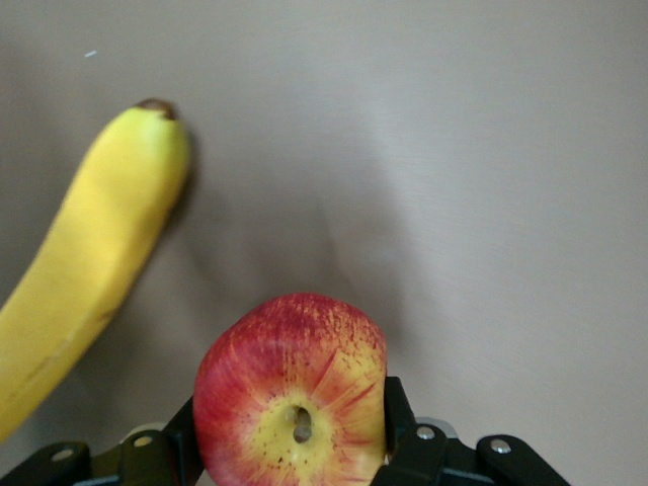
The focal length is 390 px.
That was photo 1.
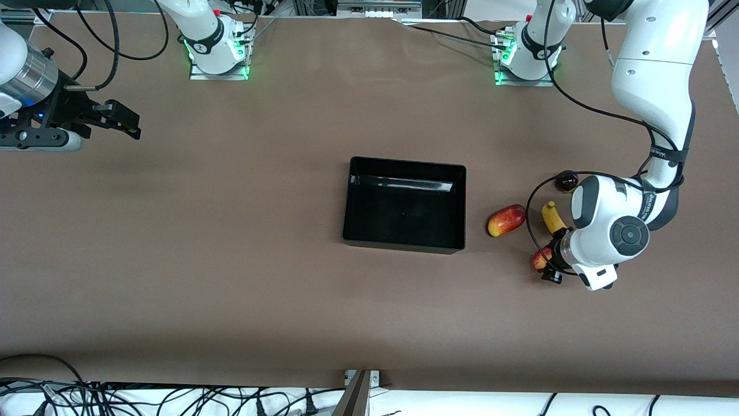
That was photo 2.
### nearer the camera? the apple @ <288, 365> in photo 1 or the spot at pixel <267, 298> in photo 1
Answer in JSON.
{"estimate": "apple @ <288, 365> in photo 1"}

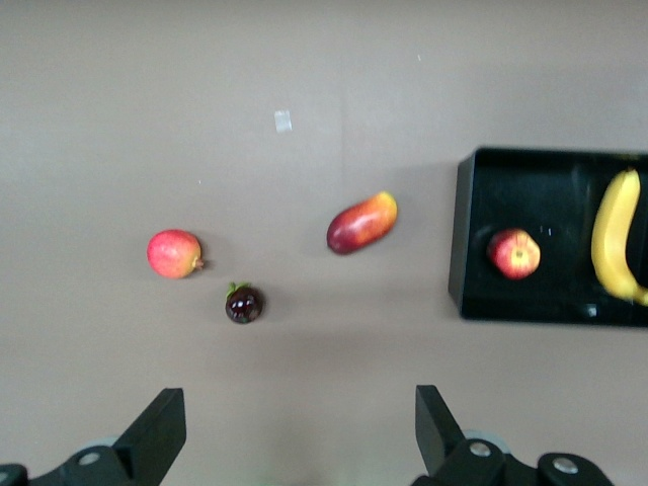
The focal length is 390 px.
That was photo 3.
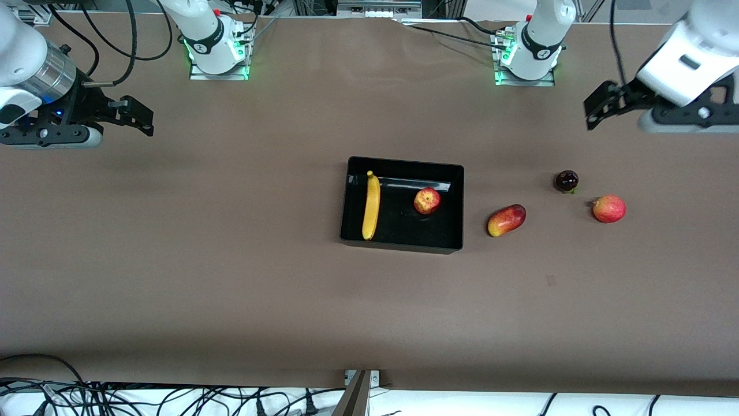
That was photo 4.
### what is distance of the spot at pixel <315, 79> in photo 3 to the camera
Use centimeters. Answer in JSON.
{"estimate_cm": 60.4}

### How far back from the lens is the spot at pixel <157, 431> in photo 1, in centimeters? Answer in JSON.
{"estimate_cm": 11.5}

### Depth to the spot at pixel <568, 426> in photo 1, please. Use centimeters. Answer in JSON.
{"estimate_cm": 20.4}

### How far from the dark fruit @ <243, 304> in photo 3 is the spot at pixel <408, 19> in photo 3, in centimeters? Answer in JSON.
{"estimate_cm": 49.7}

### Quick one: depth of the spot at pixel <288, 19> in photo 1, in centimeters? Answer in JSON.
{"estimate_cm": 18.5}

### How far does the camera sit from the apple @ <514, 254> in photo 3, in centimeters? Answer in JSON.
{"estimate_cm": 56.0}

